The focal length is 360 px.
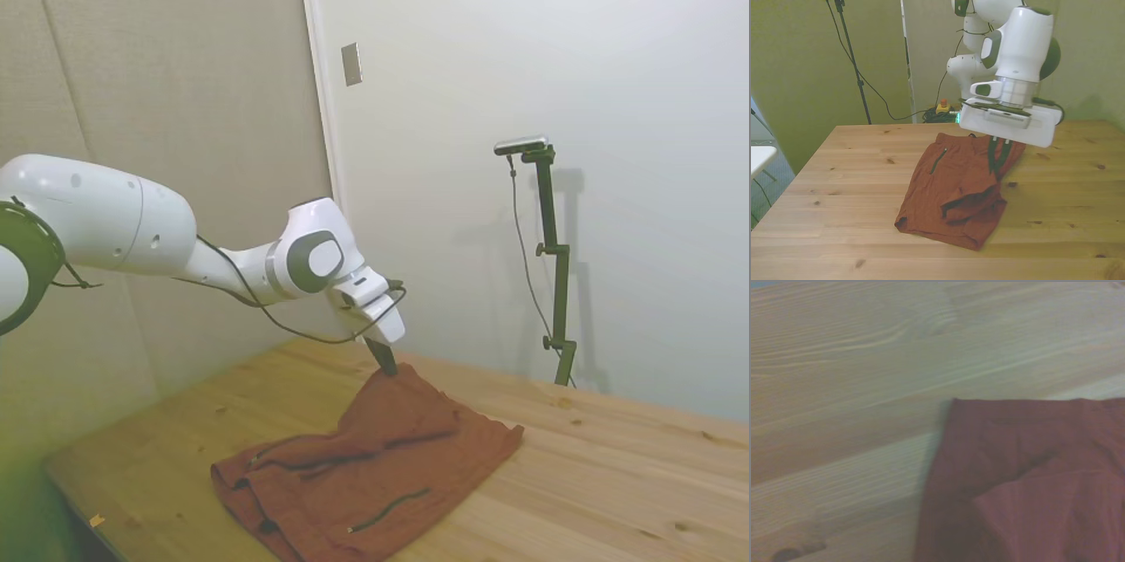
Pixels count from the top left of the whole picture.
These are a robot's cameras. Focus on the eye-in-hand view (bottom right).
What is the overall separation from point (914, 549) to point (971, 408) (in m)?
0.118

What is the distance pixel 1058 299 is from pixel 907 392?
6.83 inches

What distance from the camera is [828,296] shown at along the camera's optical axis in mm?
319

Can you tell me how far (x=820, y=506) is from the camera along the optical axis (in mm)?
258

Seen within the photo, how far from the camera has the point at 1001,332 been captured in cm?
32.4

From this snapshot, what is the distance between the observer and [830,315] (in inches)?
12.32

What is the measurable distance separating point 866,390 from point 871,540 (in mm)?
117

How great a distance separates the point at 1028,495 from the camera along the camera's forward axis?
263 mm

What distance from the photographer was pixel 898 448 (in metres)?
0.279

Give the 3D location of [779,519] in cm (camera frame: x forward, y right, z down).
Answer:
(25.3, -10.9, 6.7)

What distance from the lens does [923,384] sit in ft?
0.982

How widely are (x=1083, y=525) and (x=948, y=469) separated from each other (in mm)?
104

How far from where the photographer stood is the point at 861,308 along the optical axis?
31.8cm

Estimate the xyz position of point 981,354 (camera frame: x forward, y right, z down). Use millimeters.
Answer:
(314, 38, -61)

